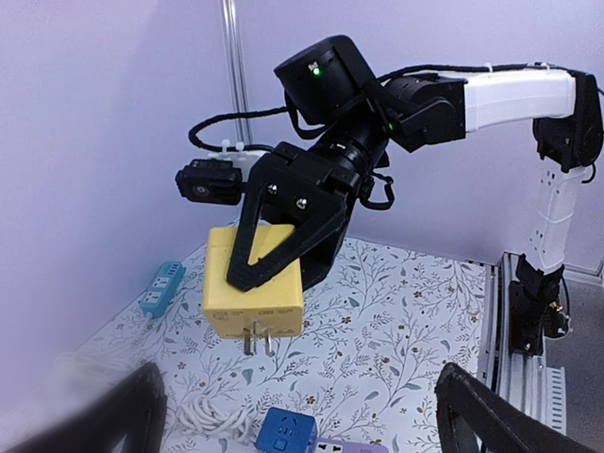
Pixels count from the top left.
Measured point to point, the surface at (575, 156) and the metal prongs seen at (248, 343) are 0.433 m apart.
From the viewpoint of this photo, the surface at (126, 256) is 0.630 m away.
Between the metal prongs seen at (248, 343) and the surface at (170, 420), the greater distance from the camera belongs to the surface at (170, 420).
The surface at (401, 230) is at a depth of 0.812 m.
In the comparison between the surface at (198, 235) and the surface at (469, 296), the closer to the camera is the surface at (469, 296).
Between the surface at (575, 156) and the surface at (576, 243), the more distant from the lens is the surface at (576, 243).
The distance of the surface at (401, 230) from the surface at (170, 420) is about 0.681 m.
